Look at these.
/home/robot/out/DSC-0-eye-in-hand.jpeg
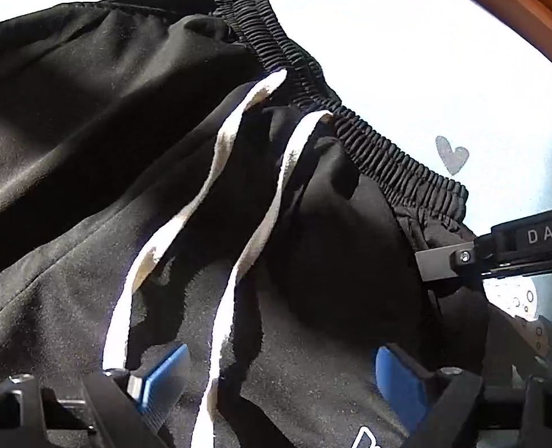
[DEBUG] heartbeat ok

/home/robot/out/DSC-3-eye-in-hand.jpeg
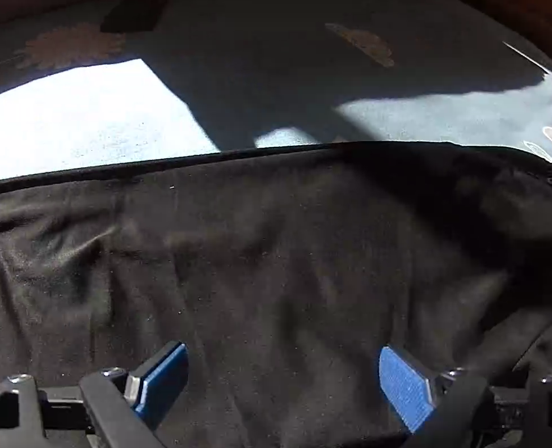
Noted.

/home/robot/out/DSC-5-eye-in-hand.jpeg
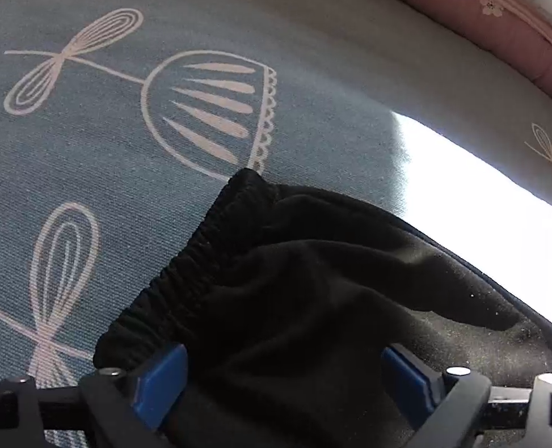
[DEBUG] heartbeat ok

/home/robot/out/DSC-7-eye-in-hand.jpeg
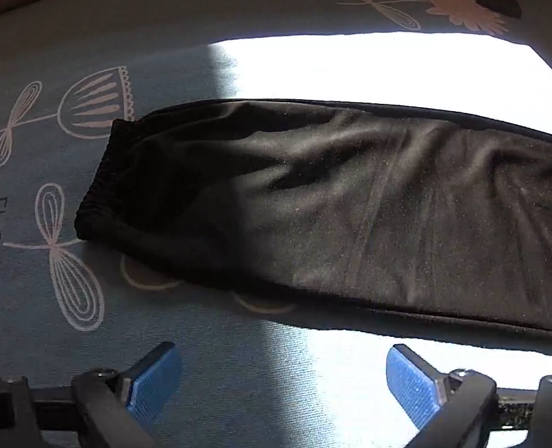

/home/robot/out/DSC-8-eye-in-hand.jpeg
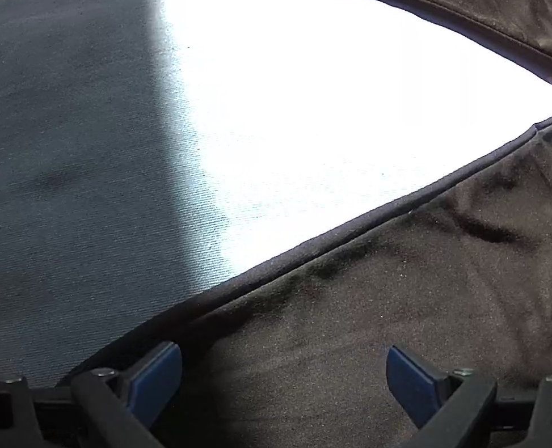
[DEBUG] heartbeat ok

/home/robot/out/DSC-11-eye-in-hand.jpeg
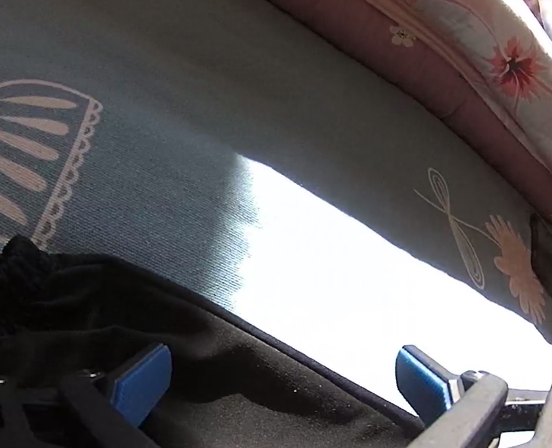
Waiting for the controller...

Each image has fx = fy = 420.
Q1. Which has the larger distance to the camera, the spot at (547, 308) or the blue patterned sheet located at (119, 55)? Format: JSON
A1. {"estimate": "spot at (547, 308)"}

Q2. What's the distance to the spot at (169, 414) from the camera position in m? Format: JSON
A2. {"estimate_m": 0.142}

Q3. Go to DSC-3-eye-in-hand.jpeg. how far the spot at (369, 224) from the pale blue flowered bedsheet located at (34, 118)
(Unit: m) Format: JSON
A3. {"estimate_m": 0.323}

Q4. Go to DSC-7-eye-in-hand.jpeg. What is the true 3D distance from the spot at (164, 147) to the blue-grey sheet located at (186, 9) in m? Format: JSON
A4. {"estimate_m": 0.273}

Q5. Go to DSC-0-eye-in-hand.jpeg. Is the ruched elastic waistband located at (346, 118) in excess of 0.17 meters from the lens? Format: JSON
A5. {"estimate": true}

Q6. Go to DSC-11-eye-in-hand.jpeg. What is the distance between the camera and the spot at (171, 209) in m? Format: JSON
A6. {"estimate_m": 0.211}

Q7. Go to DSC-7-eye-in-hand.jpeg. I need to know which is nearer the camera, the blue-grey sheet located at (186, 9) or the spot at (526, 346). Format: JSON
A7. {"estimate": "spot at (526, 346)"}

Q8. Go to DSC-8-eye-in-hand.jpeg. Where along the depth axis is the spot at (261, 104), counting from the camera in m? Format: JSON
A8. {"estimate_m": 0.266}

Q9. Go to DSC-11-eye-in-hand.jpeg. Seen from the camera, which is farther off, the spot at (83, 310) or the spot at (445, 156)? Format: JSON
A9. {"estimate": "spot at (445, 156)"}

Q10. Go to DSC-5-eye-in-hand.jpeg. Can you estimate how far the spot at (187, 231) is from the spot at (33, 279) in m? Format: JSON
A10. {"estimate_m": 0.073}

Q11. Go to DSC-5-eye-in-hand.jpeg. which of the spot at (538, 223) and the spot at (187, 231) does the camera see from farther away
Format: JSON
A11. {"estimate": "spot at (538, 223)"}

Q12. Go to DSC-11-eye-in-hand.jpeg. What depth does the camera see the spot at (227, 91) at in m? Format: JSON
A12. {"estimate_m": 0.291}

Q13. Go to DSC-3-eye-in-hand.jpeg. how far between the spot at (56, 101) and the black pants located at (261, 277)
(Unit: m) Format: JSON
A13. {"estimate_m": 0.283}

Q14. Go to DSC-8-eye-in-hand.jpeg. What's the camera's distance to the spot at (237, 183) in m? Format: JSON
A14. {"estimate_m": 0.248}

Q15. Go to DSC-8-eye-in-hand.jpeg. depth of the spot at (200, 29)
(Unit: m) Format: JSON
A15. {"estimate_m": 0.281}

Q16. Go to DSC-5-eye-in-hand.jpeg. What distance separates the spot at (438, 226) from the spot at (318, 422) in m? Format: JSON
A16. {"estimate_m": 0.152}

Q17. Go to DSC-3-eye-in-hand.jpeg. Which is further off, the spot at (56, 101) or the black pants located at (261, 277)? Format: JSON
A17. {"estimate": "spot at (56, 101)"}

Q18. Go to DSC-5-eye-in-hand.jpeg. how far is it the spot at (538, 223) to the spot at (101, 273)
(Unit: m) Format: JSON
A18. {"estimate_m": 0.323}

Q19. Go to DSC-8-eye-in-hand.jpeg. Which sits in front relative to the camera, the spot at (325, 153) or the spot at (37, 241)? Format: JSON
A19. {"estimate": "spot at (37, 241)"}

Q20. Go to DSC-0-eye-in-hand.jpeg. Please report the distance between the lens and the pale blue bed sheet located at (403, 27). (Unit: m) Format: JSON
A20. {"estimate_m": 0.426}

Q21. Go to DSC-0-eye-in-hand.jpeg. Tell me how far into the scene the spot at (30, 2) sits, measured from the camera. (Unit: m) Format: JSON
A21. {"estimate_m": 0.287}

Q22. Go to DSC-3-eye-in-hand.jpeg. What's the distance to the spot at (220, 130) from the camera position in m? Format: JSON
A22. {"estimate_m": 0.369}

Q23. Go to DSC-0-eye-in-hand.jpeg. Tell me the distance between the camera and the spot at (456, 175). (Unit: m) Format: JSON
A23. {"estimate_m": 0.324}

